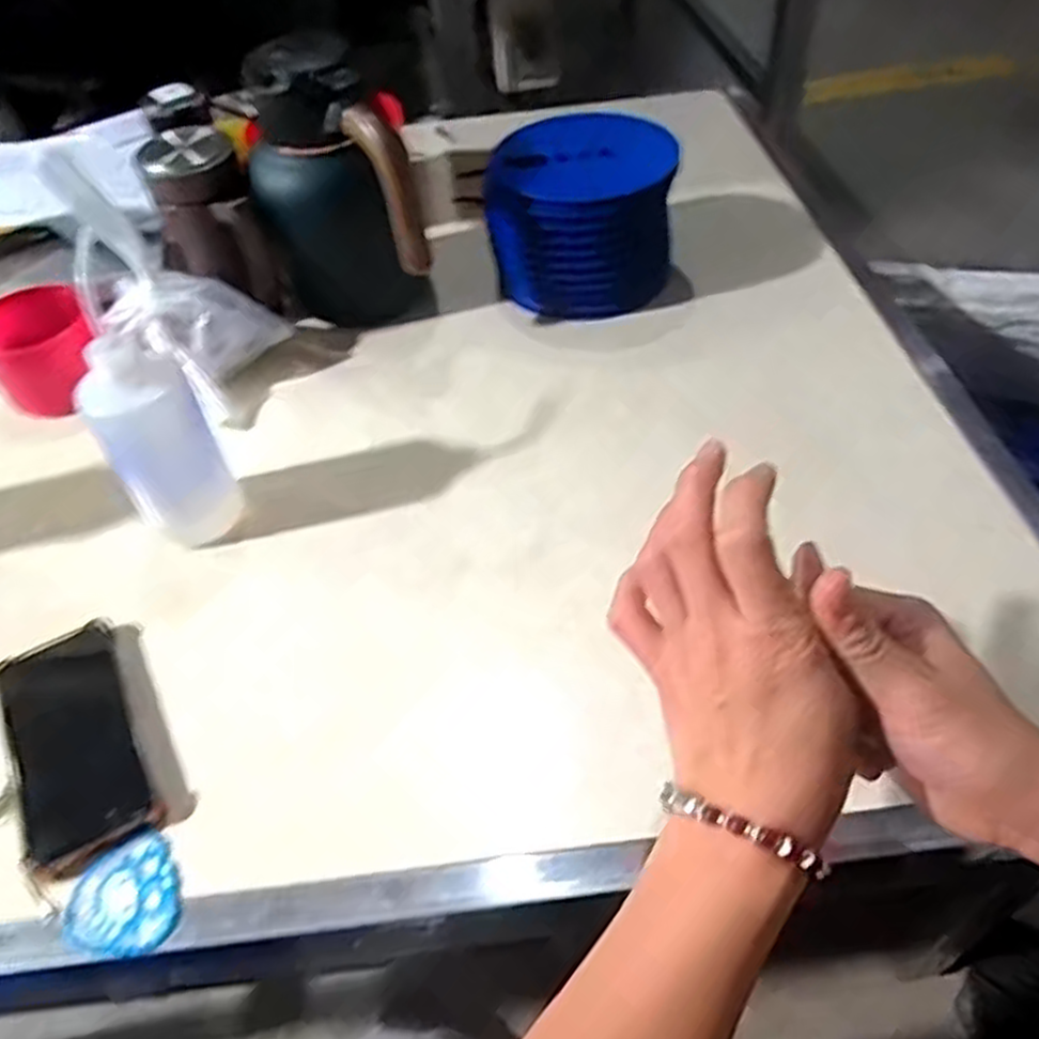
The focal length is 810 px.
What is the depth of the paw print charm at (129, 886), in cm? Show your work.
Edges: (138, 833), (137, 956)
Real span ≈ 6.7 cm
Span in pixels = √((138 - 137)² + (956 - 833)²) = 123 px
Depth = focal length · real span / span in pixels = 810 · 6.7 / 123 = 44.1 cm
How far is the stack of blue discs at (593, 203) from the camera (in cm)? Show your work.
Edges: (581, 112), (581, 319)
Real span ≈ 20.0 cm
Span in pixels = 319 - 112 = 207 px
Depth = focal length · real span / span in pixels = 810 · 20.0 / 207 = 78.3 cm
